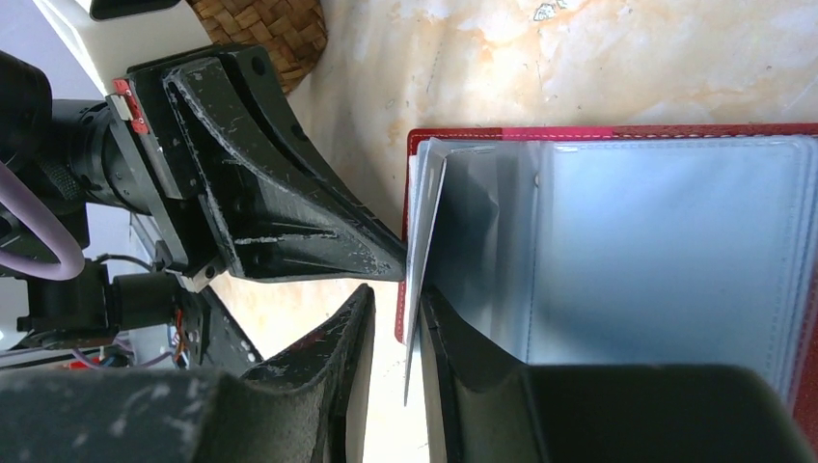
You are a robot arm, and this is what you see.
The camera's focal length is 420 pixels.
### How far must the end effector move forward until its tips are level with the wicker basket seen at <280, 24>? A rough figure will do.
About 15 cm along the axis.

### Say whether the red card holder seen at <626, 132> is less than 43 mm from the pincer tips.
no

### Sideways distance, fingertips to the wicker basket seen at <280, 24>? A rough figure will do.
That's 7 cm to the left.

